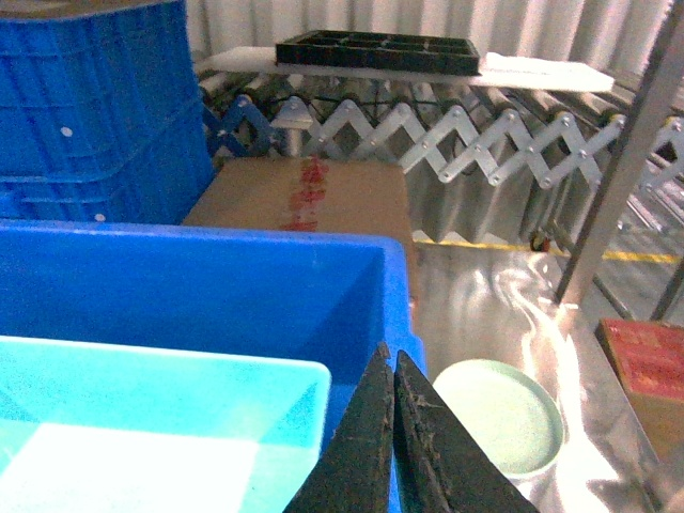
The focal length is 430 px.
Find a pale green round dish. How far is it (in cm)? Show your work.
Position in the image: (498, 417)
Opposite edges: (467, 360), (550, 466)
Span in pixels = √((550 − 467)² + (466 − 360)²) = 135 px
Physical span ≈ 19.6 cm
Depth = focal length × physical span ÷ span in pixels = 430 × 19.6 ÷ 135 = 62.4 cm
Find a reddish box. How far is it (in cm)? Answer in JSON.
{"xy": [646, 363], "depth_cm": 84.2}
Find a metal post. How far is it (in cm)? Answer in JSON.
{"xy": [624, 159], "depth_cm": 67.5}
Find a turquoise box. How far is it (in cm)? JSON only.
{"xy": [161, 428], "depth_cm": 39.0}
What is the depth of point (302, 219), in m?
0.758
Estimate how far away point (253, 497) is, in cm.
35.1
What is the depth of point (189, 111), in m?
0.793
